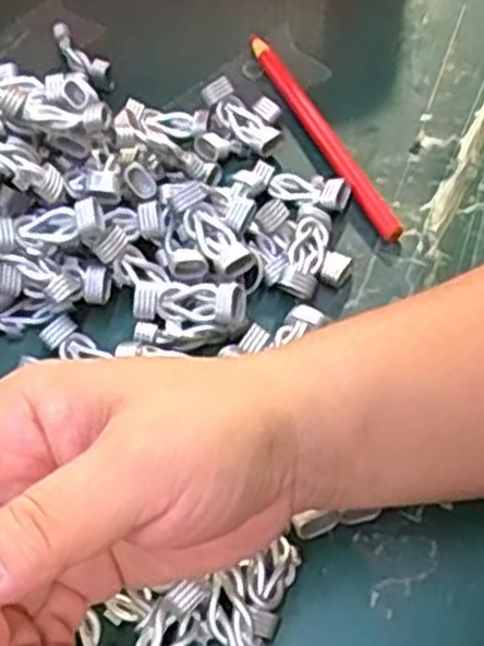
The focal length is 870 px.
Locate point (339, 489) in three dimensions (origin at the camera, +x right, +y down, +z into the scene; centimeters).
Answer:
(2.8, 4.9, 25.4)

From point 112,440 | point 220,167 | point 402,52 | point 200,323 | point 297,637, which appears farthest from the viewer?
point 402,52

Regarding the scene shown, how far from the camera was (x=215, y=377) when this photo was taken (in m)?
0.229

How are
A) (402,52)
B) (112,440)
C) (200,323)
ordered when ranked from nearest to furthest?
(112,440) < (200,323) < (402,52)

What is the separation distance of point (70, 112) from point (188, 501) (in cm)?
20.3

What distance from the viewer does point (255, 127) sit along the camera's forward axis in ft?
1.319

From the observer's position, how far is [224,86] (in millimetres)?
405

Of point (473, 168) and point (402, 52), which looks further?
point (402, 52)

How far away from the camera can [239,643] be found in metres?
0.274

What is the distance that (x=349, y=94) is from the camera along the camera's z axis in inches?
16.68

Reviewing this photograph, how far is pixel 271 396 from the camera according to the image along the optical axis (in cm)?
23.2

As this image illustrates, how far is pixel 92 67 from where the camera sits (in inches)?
16.59

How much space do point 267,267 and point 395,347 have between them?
4.34 inches

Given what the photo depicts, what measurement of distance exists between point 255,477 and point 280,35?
0.961 ft

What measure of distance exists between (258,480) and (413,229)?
0.612 feet

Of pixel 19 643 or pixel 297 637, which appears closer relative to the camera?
pixel 19 643

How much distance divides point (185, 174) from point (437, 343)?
16.3 centimetres

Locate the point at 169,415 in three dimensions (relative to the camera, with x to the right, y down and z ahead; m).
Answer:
(-0.018, 0.022, 0.209)

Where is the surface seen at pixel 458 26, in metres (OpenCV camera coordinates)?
(0.107, -0.147, 0.442)

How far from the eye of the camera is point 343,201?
0.380 m

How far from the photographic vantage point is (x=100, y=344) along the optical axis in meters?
0.350

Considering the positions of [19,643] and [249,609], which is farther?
[249,609]

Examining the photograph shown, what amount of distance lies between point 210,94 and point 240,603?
23.5 cm
